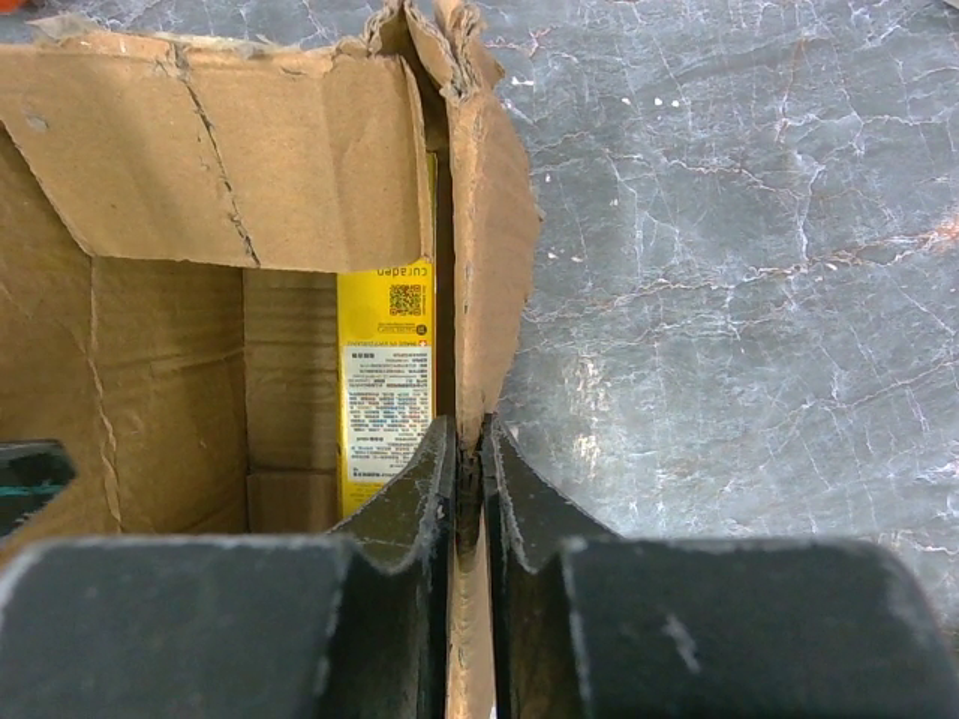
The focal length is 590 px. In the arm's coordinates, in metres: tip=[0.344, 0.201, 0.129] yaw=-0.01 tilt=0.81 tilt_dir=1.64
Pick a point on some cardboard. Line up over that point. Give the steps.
Cardboard: at (258, 164)
Spot straight below the gripper: (468, 432)
Gap right in the image ≈ -0.049 m
Gap up in the image ≈ 0.066 m
Image right, in the arm's axes = (cos(yaw), sin(yaw)) = (cos(-0.01), sin(-0.01)) = (1.000, -0.010)
Image up, in the arm's axes = (-sin(yaw), cos(yaw)) = (0.010, 1.000)
Move = gap right * image right + gap up * image up = -0.049 * (1.000, -0.010) + 0.066 * (0.010, 1.000) = (-0.048, 0.066) m
Goal = tip + move = (0.344, 0.201) + (-0.048, 0.066) = (0.296, 0.267) m
Distance to move = sqrt((-0.048)^2 + 0.066^2) = 0.082 m
Already lined up (within 0.02 m)? 0.082 >= 0.02, so no
